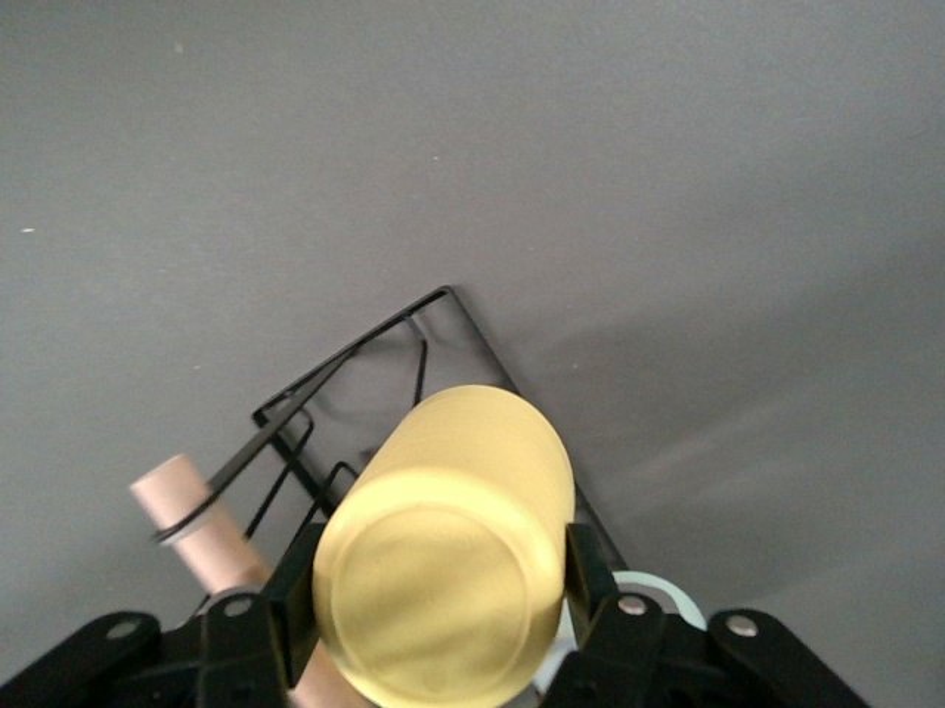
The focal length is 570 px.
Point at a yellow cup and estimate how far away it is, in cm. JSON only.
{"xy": [448, 543], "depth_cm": 12.5}
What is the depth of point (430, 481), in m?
0.125
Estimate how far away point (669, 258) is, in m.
0.295
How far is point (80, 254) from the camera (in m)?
0.299
